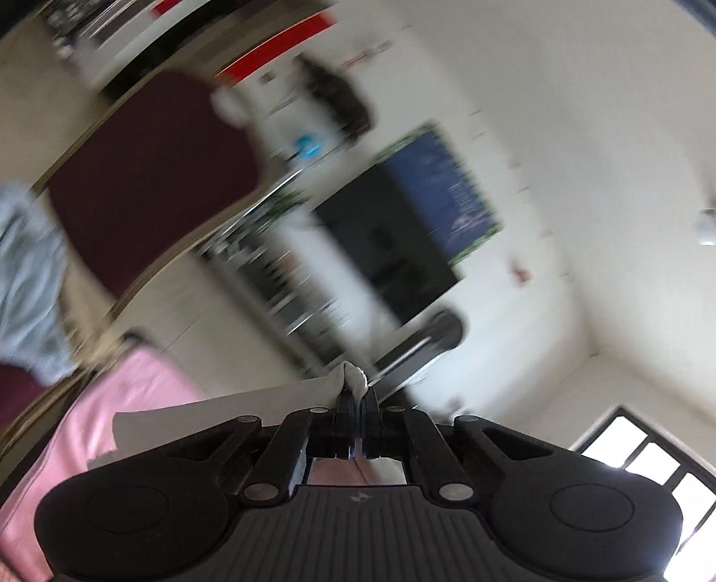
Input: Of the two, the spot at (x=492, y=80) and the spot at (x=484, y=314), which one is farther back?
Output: The spot at (x=484, y=314)
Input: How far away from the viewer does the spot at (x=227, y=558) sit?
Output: 4 cm
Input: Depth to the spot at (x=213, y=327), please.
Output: 184 cm
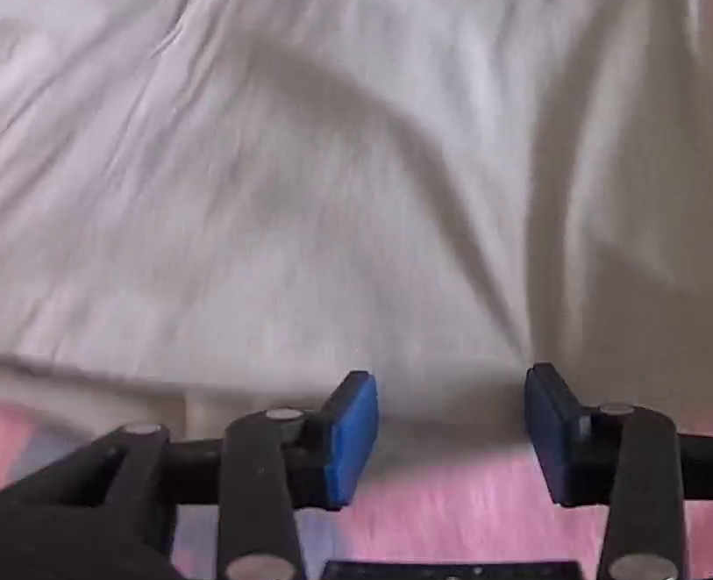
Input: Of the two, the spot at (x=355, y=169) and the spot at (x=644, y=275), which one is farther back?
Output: The spot at (x=355, y=169)
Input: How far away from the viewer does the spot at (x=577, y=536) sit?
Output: 14 cm
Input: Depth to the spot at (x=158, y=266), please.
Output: 21 cm
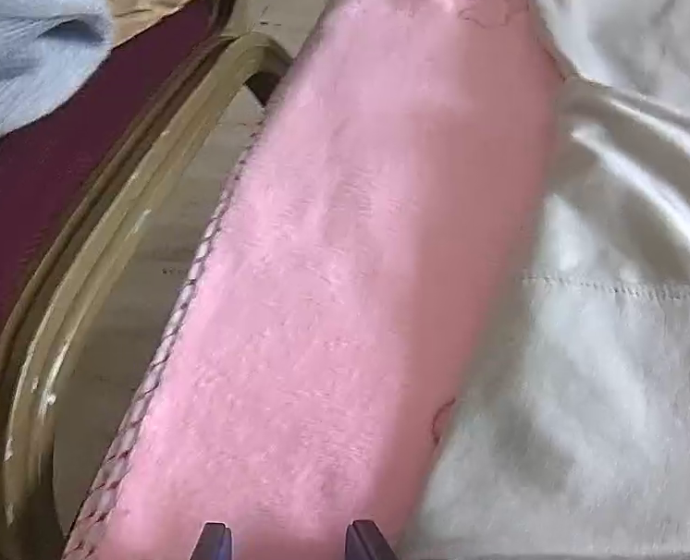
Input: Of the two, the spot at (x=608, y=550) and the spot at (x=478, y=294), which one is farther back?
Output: The spot at (x=478, y=294)
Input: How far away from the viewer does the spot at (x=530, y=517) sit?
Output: 15 cm
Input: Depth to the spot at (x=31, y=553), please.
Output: 19 cm
